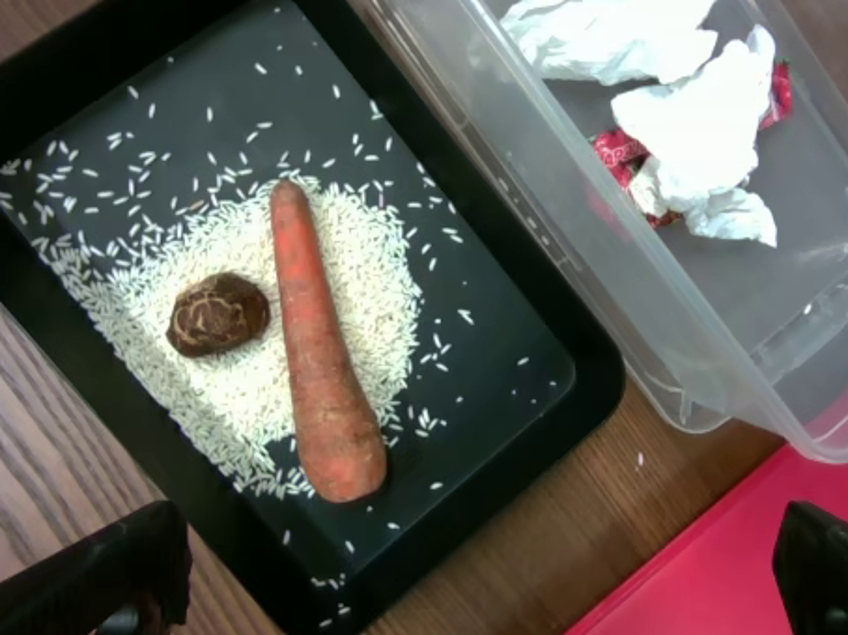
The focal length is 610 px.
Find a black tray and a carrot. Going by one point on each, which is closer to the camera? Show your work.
Black tray: at (172, 38), depth ≈ 27.9 cm
Carrot: at (342, 449), depth ≈ 25.2 cm
Comparison: 25.2 < 27.9
Closer: carrot
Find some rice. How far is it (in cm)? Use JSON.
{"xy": [221, 393], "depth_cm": 27.8}
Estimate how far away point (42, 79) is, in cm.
24.8
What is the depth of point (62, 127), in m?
0.27
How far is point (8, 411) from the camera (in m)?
0.27
